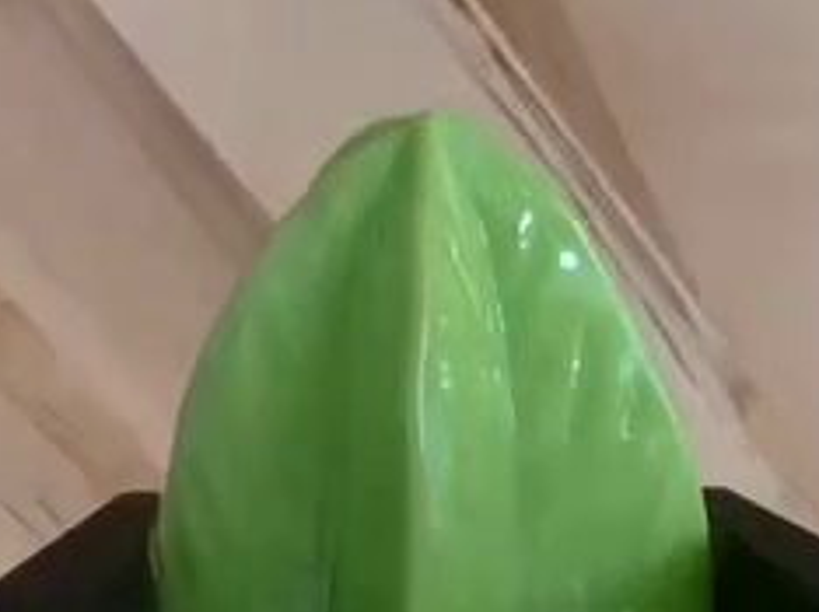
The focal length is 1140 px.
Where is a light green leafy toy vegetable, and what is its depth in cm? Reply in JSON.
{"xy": [435, 561], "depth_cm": 8.6}
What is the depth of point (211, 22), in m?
0.168
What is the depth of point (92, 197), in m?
0.180
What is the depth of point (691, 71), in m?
0.167
